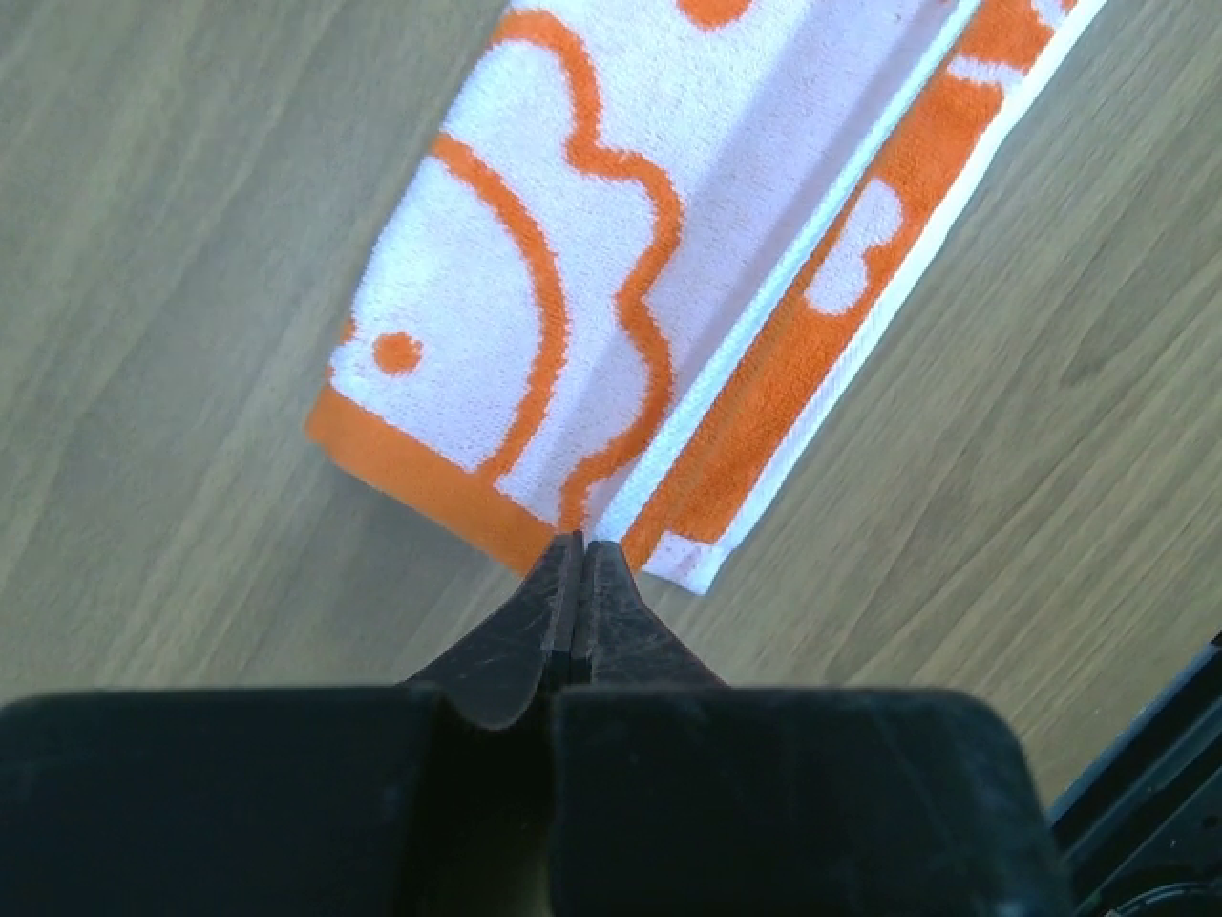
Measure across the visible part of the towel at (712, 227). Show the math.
Real span: about 12.3 cm
Opposite edges: (474, 69), (876, 337)
Span in pixels = sqrt((876 - 474)^2 + (337 - 69)^2) = 483 px
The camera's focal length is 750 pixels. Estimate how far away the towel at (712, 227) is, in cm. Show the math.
Depth = focal length * real span / span in pixels = 750 * 12.3 / 483 = 19.1 cm
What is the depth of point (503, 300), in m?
0.188
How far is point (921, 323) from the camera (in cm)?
20.9
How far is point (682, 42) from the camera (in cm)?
17.4
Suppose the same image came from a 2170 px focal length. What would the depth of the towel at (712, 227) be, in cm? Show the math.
Depth = focal length * real span / span in pixels = 2170 * 12.3 / 483 = 55.3 cm
